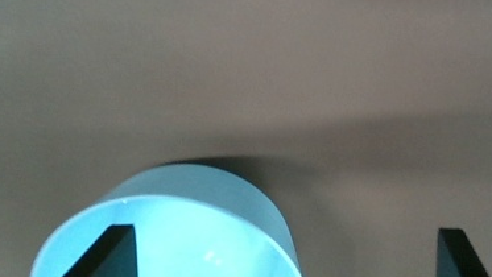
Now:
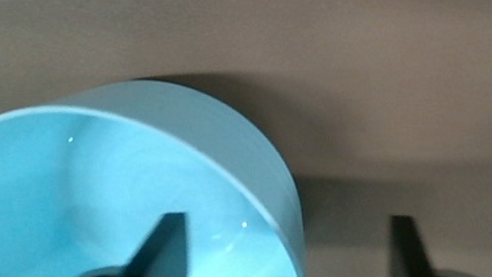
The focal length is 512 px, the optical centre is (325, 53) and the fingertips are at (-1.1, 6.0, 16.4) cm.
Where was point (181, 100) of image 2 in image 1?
[197, 173]
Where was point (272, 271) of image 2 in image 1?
out of view
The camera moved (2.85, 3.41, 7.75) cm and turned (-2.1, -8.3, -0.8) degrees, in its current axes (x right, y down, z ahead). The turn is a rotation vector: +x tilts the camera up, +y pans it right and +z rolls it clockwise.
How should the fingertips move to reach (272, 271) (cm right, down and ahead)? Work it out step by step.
In image 1: out of view, so can't triangulate
Estimated depth: about 18.4 cm
Right of the camera = (x - centre x) * depth / focal length = (272 - 325) * 18.4 / 512 = -1.9 cm
Down from the camera = (y - centre y) * depth / focal length = (271 - 53) * 18.4 / 512 = 7.8 cm
Offset = (right, down, depth) - fingertips = (-1.9, 7.8, 18.4) - (-1.1, 6.0, 16.4) = (-0.8, 1.8, 2.0) cm
Is that point where the fingertips would close? no
